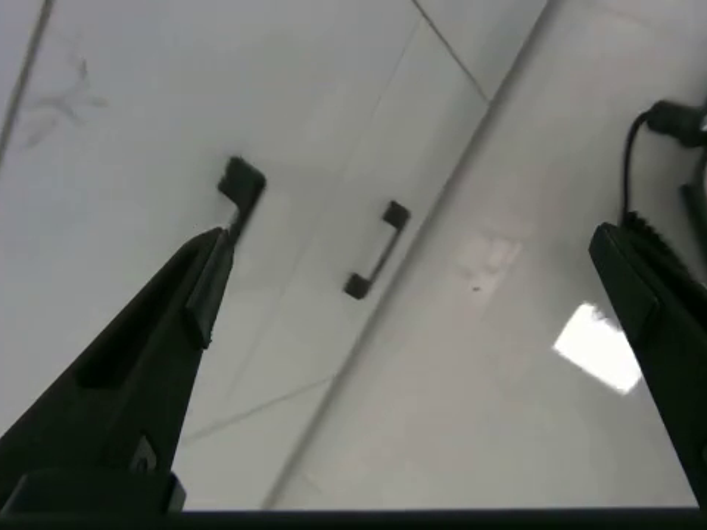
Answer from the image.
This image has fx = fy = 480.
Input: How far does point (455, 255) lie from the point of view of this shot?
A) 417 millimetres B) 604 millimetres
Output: B)
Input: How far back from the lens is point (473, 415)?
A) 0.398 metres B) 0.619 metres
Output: B)
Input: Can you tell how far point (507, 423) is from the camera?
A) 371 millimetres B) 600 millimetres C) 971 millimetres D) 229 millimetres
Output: B)
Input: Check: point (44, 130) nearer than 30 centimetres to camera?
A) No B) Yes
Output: B)
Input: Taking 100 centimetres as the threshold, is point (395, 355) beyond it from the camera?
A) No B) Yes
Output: A)
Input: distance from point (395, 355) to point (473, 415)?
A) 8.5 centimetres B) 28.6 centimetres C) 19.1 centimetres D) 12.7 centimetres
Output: D)
